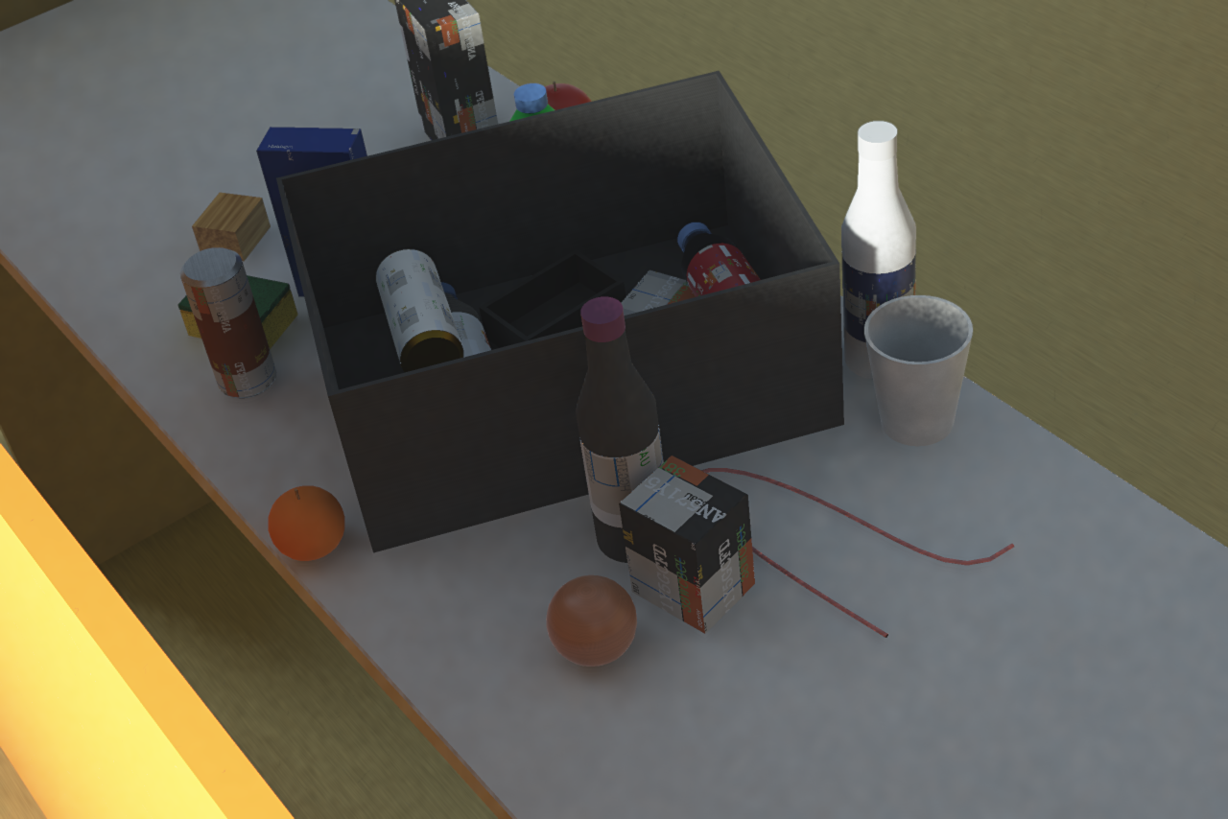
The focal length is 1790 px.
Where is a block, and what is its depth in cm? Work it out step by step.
Location: (232, 223)
Edge pixels: (200, 217), (266, 232)
Size in the image = √((266 - 200)² + (232 - 217)²) = 68 px
True size ≈ 6.5 cm
Depth = focal length · true size / size in the image = 1790 · 6.5 / 68 = 171.1 cm
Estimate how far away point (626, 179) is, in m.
1.630
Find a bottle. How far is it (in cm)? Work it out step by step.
Location: (875, 242)
Edge pixels: (841, 250), (915, 250)
Size in the image = 915 - 841 = 74 px
True size ≈ 5.9 cm
Depth = focal length · true size / size in the image = 1790 · 5.9 / 74 = 142.7 cm
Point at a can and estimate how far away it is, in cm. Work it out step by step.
Location: (417, 311)
Edge pixels: (386, 316), (446, 299)
Size in the image = √((446 - 386)² + (316 - 299)²) = 62 px
True size ≈ 5.2 cm
Depth = focal length · true size / size in the image = 1790 · 5.2 / 62 = 150.1 cm
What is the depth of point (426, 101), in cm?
181.3
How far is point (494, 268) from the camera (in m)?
1.653
